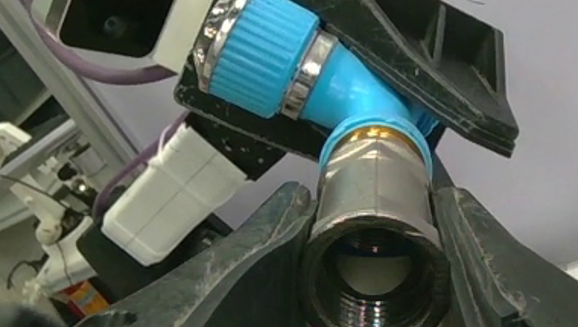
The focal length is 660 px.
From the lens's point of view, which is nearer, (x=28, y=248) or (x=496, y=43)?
(x=496, y=43)

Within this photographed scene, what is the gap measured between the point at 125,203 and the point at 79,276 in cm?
96.5

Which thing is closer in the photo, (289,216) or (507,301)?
(507,301)

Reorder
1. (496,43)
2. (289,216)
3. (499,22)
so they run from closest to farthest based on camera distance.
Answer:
(289,216), (496,43), (499,22)

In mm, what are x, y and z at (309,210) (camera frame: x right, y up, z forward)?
(4, -8, 122)

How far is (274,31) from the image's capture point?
19.4cm

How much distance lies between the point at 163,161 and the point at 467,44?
0.893 feet

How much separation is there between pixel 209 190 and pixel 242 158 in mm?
56

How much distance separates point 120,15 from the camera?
0.245 meters

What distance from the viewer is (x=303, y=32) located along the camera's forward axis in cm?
19.5

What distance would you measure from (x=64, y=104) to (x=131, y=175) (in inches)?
8.73

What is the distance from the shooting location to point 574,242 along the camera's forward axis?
0.782 metres

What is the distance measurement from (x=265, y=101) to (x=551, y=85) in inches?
22.82

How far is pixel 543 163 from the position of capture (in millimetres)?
733

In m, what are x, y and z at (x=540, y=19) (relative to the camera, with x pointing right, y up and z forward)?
(0.262, 0.150, 0.645)

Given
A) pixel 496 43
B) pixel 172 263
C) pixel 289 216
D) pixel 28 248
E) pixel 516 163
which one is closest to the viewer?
pixel 289 216

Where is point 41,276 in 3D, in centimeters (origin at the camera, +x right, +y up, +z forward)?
(-49.1, -22.4, 143.3)

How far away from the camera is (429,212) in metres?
0.118

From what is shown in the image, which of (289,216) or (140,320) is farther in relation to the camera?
(289,216)

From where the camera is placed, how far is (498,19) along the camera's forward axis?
0.650m

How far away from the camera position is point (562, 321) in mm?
70

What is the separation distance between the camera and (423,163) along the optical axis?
14.4cm
